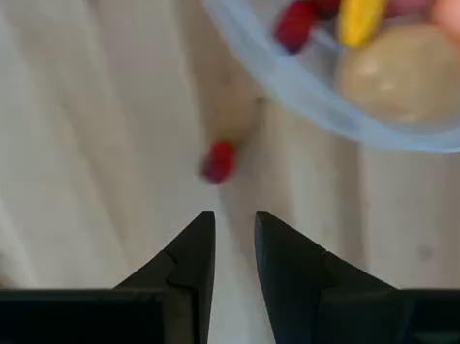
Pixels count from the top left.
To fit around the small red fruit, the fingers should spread 1.7 cm.
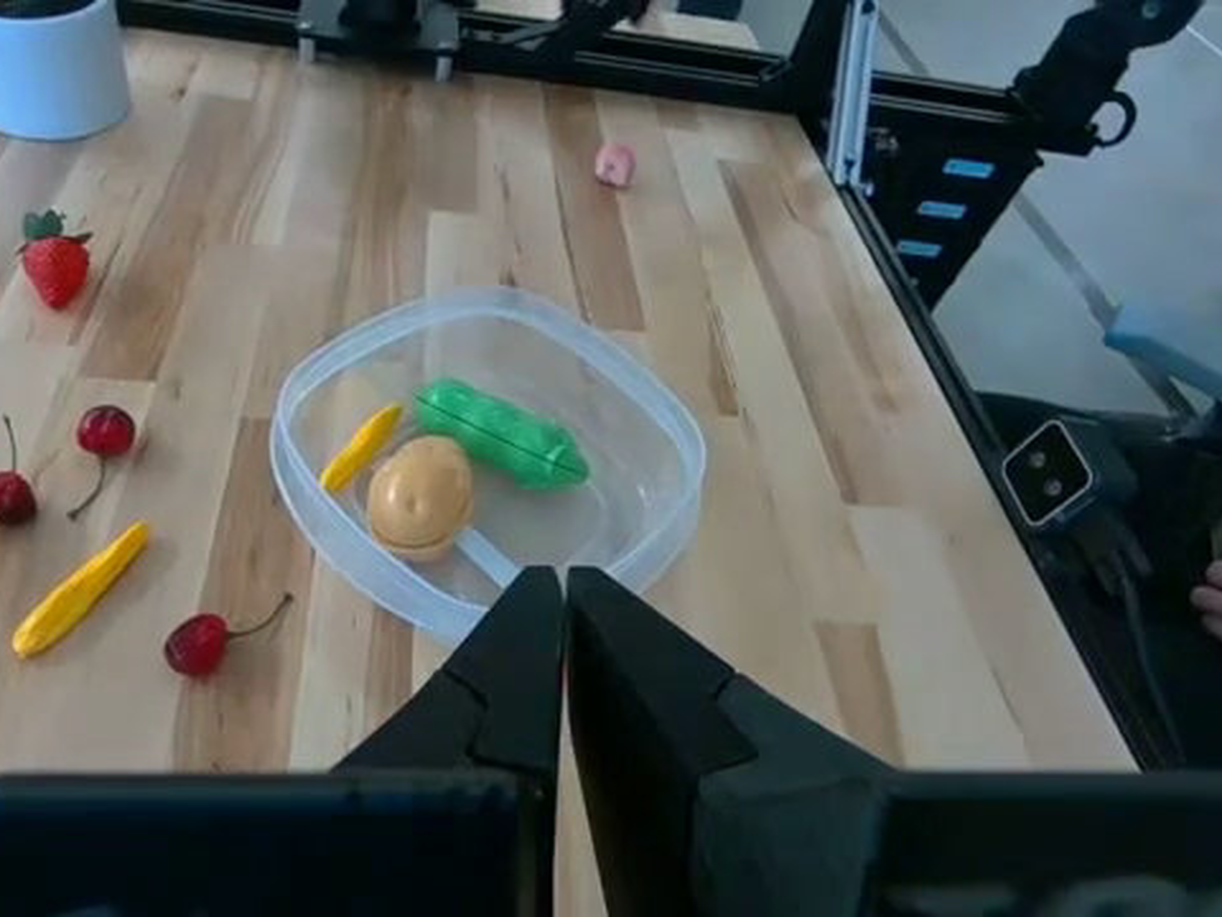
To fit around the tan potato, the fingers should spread 4.5 cm.
